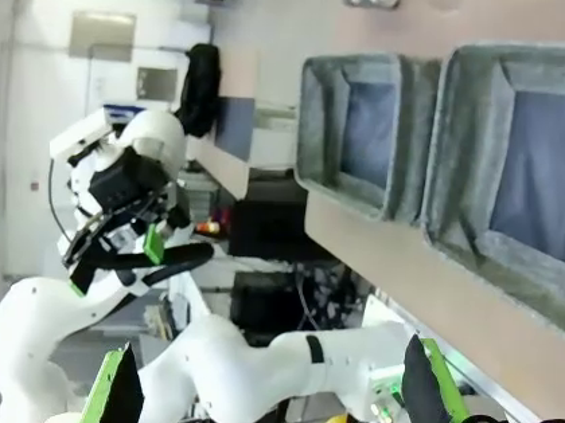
> Where along the depth axis is pixel 254,73, counting from the camera?
[1] 18.7ft
[2] 5.9ft
[3] 10.5ft
[4] 3.3ft
2
> Where along the depth axis is pixel 244,279, counting from the camera?
[1] 20.7ft
[2] 9.5ft
2
> Where along the depth axis is pixel 553,87, counting from the camera?
[1] 1.4ft
[2] 2.6ft
[3] 0.8ft
1
> Where along the depth axis is pixel 206,20, counting from the camera?
[1] 42.4ft
[2] 8.8ft
[3] 19.4ft
[4] 4.0ft
3
> Where along the depth axis is pixel 57,270, counting from the camera?
[1] 19.1ft
[2] 58.9ft
[3] 33.5ft
1
> Where along the depth axis is pixel 381,148, counting from the camera?
[1] 2.4ft
[2] 1.1ft
1
> Estimate depth: pixel 223,296.
[1] 38.5ft
[2] 75.3ft
[3] 10.0ft
[4] 19.6ft
3
> How far does pixel 381,148 sit from pixel 553,87?
[1] 1.1ft
[2] 1.8ft
1
